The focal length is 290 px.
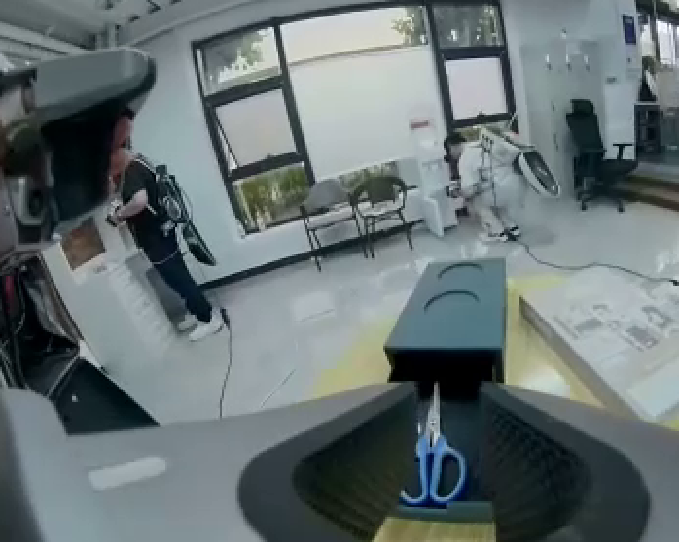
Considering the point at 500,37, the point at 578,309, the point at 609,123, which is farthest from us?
the point at 500,37

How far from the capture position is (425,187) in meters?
2.578

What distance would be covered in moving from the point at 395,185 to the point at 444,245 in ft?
2.956

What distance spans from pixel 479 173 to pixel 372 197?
1.142m

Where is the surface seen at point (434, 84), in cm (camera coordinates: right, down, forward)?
(93.1, -208.4, 273.1)

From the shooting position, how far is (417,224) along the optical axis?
3080 mm

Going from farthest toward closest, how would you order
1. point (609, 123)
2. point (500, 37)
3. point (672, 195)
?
point (500, 37)
point (609, 123)
point (672, 195)

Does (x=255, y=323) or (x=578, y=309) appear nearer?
(x=578, y=309)

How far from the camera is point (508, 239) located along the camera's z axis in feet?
6.913

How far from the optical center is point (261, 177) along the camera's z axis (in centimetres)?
322.9

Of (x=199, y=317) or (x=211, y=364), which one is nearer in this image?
(x=211, y=364)

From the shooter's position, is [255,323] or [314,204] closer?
[255,323]

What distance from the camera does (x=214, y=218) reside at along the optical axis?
3.244 m

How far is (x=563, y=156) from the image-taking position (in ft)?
7.489

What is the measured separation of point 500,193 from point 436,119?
1485mm

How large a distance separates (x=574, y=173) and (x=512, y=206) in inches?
51.69

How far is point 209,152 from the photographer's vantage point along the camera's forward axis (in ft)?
9.917

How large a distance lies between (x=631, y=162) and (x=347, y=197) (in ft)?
9.569

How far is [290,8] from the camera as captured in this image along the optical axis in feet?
8.019

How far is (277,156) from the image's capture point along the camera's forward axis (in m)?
3.147

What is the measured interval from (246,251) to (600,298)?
10.915ft

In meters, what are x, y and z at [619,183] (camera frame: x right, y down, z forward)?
(2.881, -0.905, 2.020)

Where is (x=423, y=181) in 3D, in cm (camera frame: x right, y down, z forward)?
(74.8, -83.9, 256.3)
